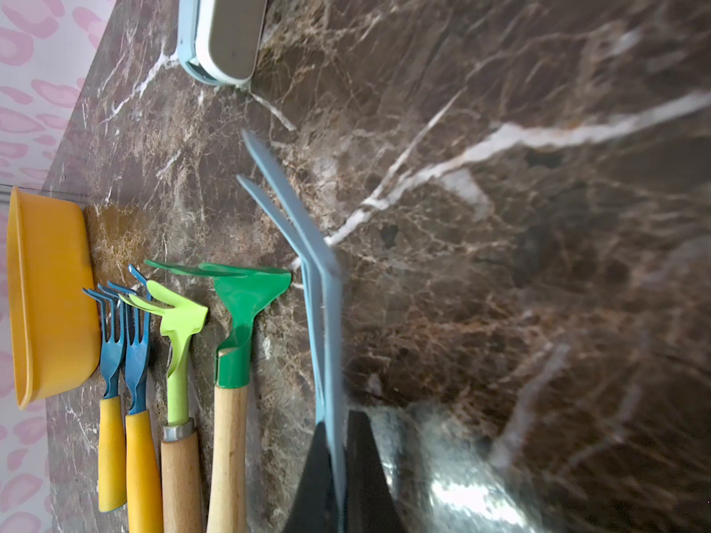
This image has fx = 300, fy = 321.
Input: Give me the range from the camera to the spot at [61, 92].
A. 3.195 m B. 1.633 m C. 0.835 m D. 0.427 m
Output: D
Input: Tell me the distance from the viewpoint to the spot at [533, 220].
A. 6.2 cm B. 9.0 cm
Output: B
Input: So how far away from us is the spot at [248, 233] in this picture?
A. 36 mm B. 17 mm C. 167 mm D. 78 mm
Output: C
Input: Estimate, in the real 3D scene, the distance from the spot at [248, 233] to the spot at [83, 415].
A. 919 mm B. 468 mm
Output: B
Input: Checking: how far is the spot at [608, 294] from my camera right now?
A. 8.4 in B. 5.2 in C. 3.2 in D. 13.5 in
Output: C
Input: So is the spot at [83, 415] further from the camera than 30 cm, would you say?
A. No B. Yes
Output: B
